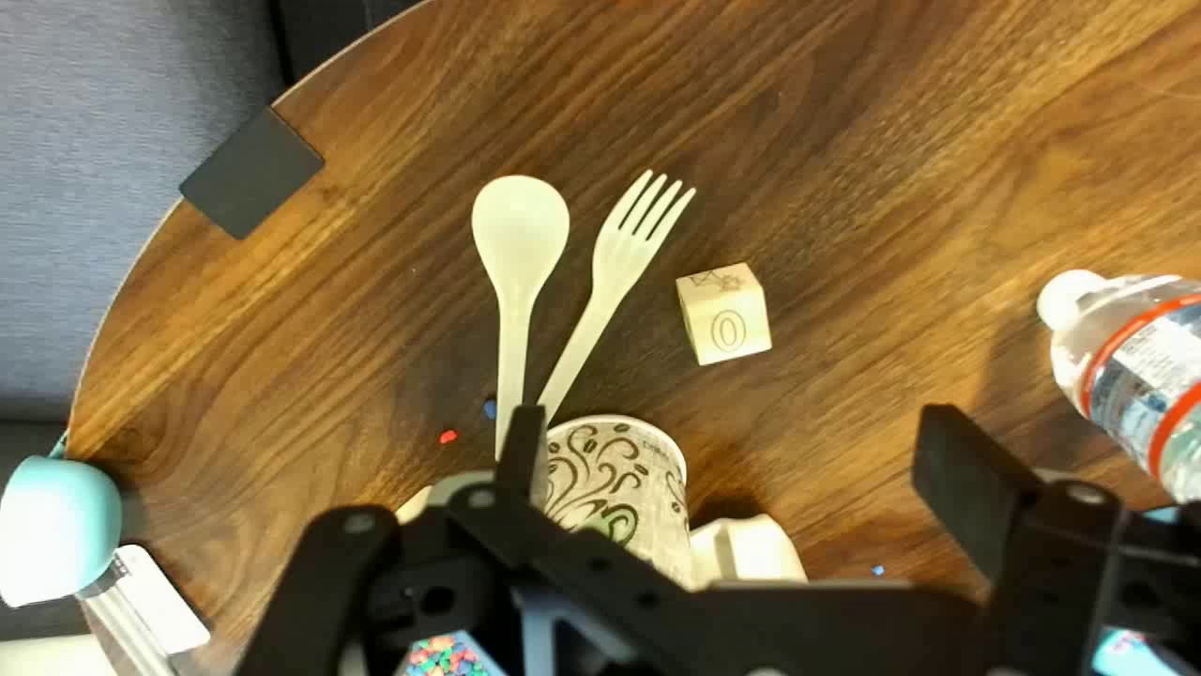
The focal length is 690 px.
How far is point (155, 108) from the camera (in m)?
0.836
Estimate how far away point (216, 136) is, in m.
0.862
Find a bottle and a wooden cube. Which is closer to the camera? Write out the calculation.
Bottle: at (1139, 367), depth: about 23.4 cm
Wooden cube: at (722, 314), depth: about 27.3 cm
Compare the depths: 23.4 < 27.3
Closer to the camera: bottle
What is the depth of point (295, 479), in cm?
33.9
